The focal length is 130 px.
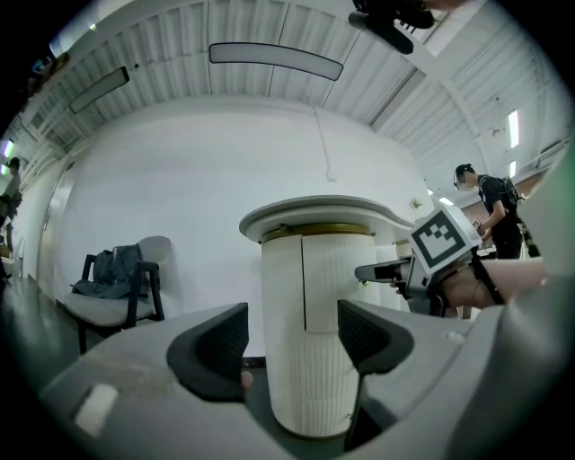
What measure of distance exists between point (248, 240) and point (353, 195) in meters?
0.866

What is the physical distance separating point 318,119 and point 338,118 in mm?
356

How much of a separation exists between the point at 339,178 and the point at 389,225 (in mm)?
835

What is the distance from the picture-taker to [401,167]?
1.433m

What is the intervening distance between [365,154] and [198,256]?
1746mm

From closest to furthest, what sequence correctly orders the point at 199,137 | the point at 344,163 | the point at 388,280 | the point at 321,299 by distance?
the point at 388,280
the point at 321,299
the point at 199,137
the point at 344,163

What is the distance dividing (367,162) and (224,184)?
137.1 centimetres

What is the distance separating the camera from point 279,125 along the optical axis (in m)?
1.054

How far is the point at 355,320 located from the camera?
0.084 meters

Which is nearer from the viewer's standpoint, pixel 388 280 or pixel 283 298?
pixel 388 280

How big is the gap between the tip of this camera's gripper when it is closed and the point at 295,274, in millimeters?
188

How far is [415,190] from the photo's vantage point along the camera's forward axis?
1.389 meters

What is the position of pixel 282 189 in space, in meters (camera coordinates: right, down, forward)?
(-0.068, -0.289, 0.875)

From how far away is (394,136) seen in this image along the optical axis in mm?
1612

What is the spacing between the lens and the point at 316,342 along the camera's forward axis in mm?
245

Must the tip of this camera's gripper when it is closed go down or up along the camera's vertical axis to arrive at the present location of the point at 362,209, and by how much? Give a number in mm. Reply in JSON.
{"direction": "up", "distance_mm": 99}

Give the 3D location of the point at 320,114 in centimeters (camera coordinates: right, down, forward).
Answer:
(32.3, -139.1, 128.1)

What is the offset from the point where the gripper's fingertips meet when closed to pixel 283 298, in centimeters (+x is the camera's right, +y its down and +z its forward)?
(-2.9, 10.0, 18.4)

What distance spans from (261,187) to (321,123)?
108.9 cm

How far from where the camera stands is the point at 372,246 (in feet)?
1.075

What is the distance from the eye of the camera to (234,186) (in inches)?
31.40

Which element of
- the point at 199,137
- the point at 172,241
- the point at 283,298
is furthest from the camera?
the point at 199,137

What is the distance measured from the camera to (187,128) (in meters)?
0.823

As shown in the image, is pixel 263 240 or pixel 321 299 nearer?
pixel 321 299

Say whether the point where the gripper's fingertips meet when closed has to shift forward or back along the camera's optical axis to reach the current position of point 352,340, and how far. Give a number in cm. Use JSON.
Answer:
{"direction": "back", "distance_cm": 2.8}

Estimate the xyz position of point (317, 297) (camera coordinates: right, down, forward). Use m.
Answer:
(0.052, 0.138, 0.268)

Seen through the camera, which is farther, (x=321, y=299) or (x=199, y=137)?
(x=199, y=137)
